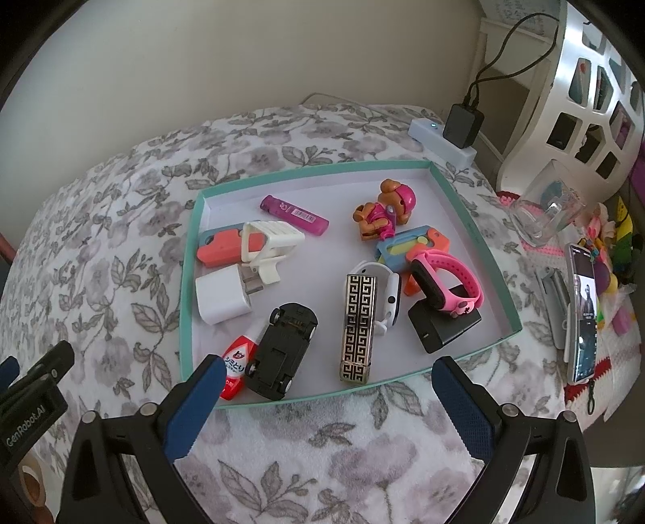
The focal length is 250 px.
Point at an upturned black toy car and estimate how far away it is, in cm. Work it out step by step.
Location: (282, 351)
Opposite edges: (259, 340), (302, 359)
Size in the image = √((302 - 259)² + (359 - 340)²) = 47 px
Physical size ≈ 3.5 cm
Distance from the camera = focal length · physical size / size in the image = 250 · 3.5 / 47 = 18.6 cm
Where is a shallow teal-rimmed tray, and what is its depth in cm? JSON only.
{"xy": [458, 202], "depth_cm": 24.5}
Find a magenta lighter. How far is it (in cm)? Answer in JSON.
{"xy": [294, 214], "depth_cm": 25.1}
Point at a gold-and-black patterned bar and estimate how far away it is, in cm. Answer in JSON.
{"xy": [358, 327], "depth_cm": 17.2}
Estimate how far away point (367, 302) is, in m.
0.170
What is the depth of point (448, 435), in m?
0.163
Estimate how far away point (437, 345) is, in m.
0.177
